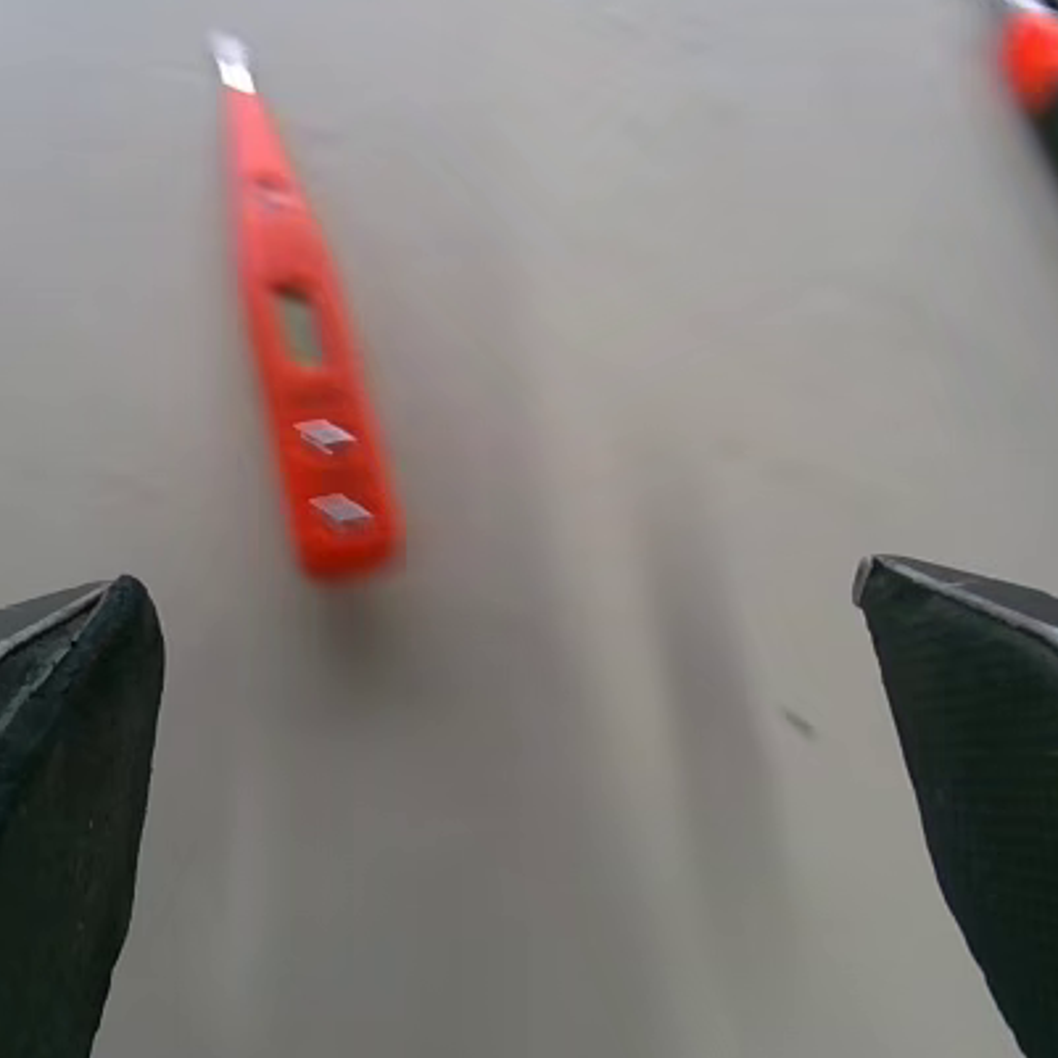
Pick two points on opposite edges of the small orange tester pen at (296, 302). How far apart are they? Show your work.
Physical span ≈ 1.6 cm
Opposite edges: (245, 314), (338, 294)
Span in pixels = √((338 - 245)² + (314 - 294)²) = 95 px
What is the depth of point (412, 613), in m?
0.16
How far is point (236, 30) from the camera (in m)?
0.19
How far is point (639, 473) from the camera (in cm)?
17.2
